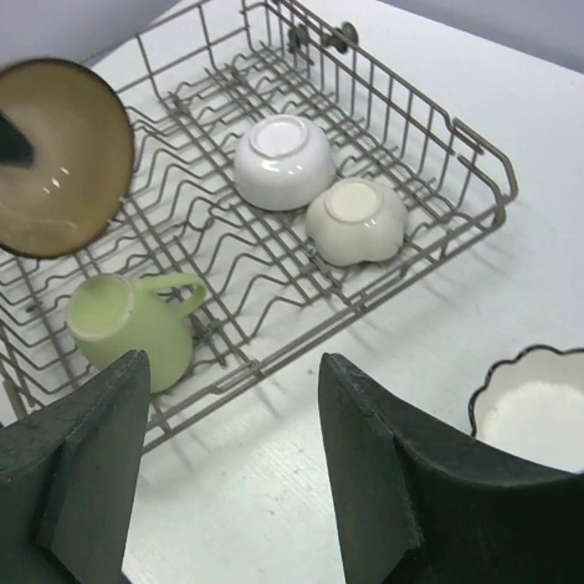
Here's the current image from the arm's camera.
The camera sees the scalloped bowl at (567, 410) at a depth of 0.420 m.
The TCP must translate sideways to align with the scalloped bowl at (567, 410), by 0.257 m right.
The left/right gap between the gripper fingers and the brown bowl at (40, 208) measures 0.132 m left.
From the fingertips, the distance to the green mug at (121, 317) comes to 0.270 m.
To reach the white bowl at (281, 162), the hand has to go right.
